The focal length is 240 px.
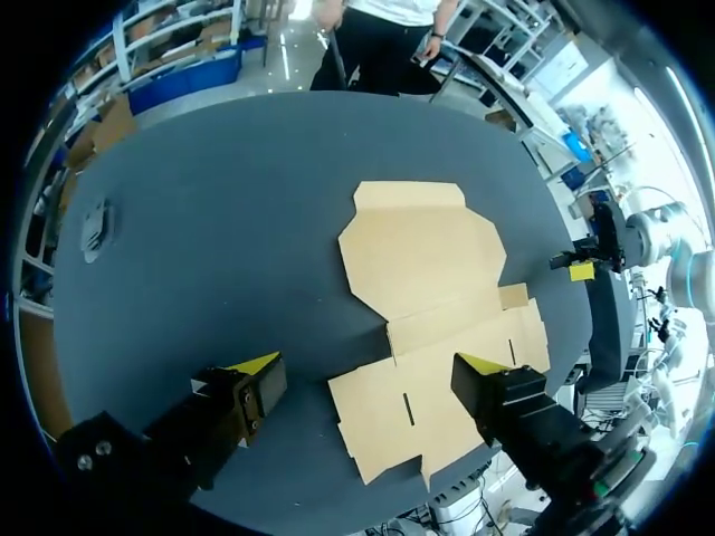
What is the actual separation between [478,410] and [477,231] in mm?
321

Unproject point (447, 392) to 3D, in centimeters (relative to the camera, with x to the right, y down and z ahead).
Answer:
(10.0, 14.7, 25.9)

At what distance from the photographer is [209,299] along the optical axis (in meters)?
0.208

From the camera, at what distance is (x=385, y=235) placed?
0.289m

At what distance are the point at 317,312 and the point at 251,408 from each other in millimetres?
170

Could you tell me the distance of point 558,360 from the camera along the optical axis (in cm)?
34.7

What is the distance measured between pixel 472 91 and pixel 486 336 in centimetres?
356.9

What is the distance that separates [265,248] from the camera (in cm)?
24.1

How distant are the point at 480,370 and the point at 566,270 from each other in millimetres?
576

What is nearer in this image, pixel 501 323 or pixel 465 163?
pixel 501 323

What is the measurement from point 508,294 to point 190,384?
1.452 feet

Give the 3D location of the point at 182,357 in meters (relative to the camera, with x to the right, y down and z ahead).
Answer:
(-0.197, 0.087, 0.181)

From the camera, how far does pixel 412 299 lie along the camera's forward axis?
27.7 centimetres

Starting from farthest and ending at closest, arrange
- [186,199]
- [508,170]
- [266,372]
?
[508,170] > [186,199] > [266,372]

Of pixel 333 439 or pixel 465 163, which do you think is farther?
pixel 465 163

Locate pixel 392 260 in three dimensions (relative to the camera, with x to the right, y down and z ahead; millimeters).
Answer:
(30, -19, 282)

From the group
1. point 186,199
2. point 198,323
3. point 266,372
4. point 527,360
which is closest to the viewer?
point 266,372

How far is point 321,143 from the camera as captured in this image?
0.303 meters

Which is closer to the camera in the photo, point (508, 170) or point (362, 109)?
point (362, 109)

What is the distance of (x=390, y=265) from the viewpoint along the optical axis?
0.916 feet

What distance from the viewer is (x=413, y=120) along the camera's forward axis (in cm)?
38.8

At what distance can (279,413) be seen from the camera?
200 millimetres

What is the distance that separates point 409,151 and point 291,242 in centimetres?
25.3
